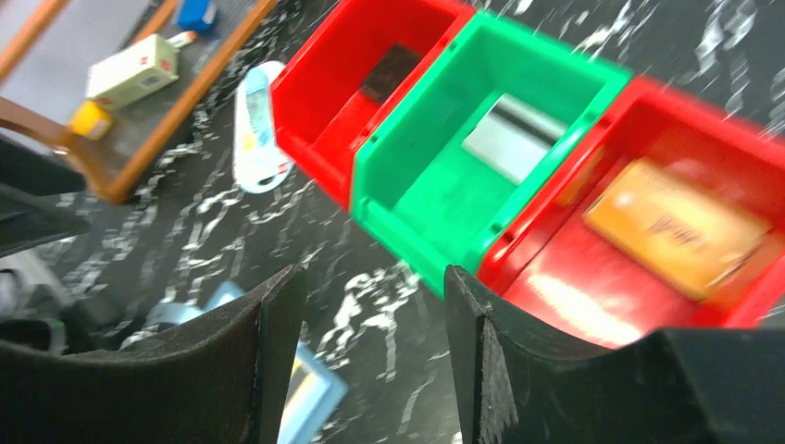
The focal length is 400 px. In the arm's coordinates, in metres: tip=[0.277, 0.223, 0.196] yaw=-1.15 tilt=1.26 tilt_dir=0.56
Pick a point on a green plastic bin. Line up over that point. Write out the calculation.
Green plastic bin: pixel (437, 203)
Where the gripper would land: (472, 324)
Error right in the image ≈ -0.021 m
Error up in the image ≈ 0.102 m
Image right, in the arm's axes = (cos(yaw), sin(yaw)) = (cos(-1.15), sin(-1.15)) = (0.408, -0.913)
Image up, in the arm's axes = (-sin(yaw), cos(yaw)) = (0.913, 0.408)
Move = error right * image right + error up * image up = -0.021 * (0.408, -0.913) + 0.102 * (0.913, 0.408) = (0.085, 0.061) m
Goal = tip + move = (0.277, 0.223) + (0.085, 0.061) = (0.362, 0.284) m
Distance to move = sqrt(0.085^2 + 0.061^2) = 0.105 m
Already lined up (within 0.02 m)? 0.105 >= 0.02, so no
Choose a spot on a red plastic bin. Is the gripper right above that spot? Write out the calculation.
Red plastic bin: pixel (554, 268)
Where the gripper would land: (472, 324)
Error right in the image ≈ 0.065 m
Error up in the image ≈ 0.037 m
Image right, in the arm's axes = (cos(yaw), sin(yaw)) = (cos(-1.15), sin(-1.15)) = (0.408, -0.913)
Image up, in the arm's axes = (-sin(yaw), cos(yaw)) = (0.913, 0.408)
Move = error right * image right + error up * image up = 0.065 * (0.408, -0.913) + 0.037 * (0.913, 0.408) = (0.060, -0.044) m
Goal = tip + move = (0.277, 0.223) + (0.060, -0.044) = (0.337, 0.179) m
Distance to move = sqrt(0.060^2 + (-0.044)^2) = 0.074 m
Lined up (within 0.02 m)? 0.074 >= 0.02, so no
